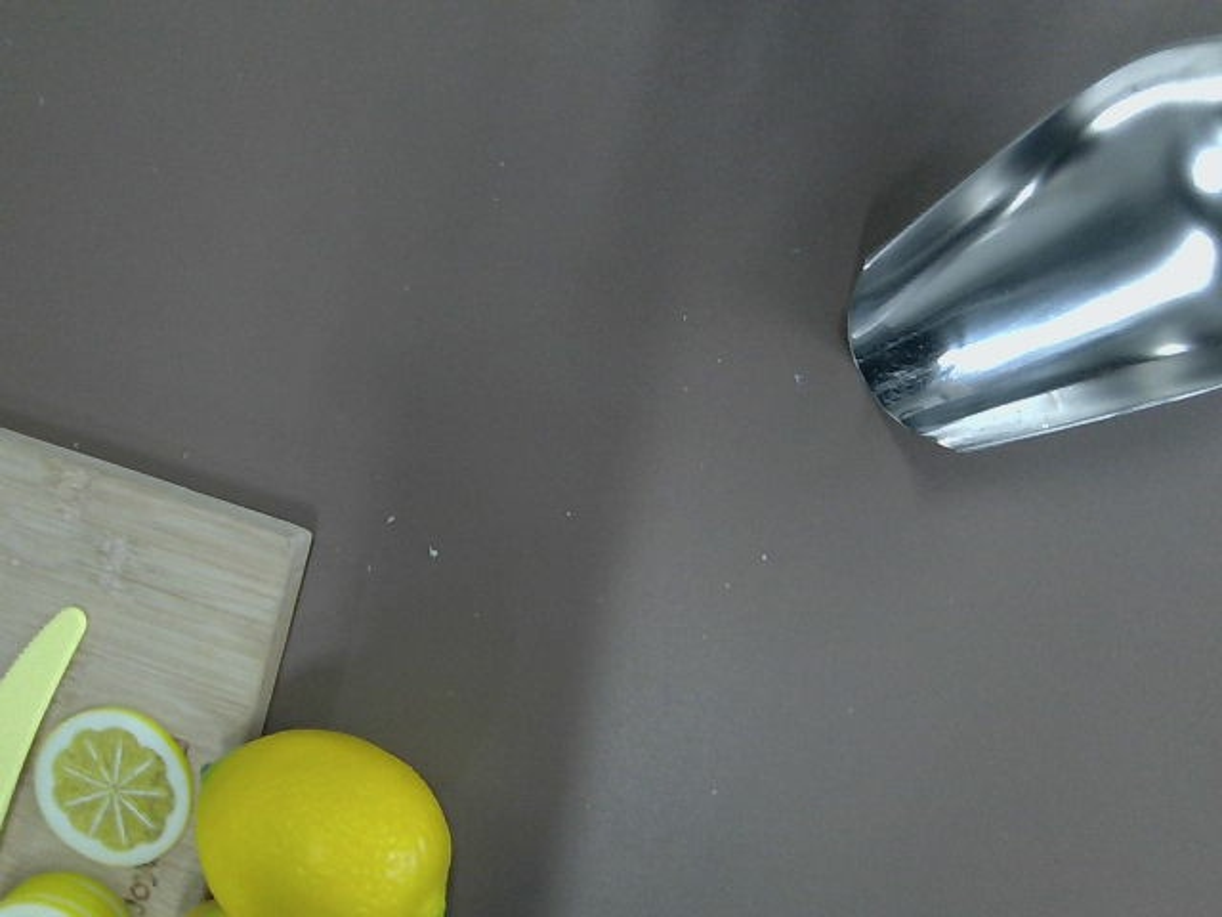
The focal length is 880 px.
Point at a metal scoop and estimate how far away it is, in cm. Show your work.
Position in the image: (1051, 297)
Edge pixels: (1021, 137), (1092, 419)
Span in the image = √((1092 - 1021)² + (419 - 137)²) = 291 px
Physical span ≈ 8.9 cm
Distance = focal length · physical span / span in the image = 880 · 8.9 / 291 = 26.9 cm
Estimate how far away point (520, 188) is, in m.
0.309
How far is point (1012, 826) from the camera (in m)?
0.307
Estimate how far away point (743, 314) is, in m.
0.304
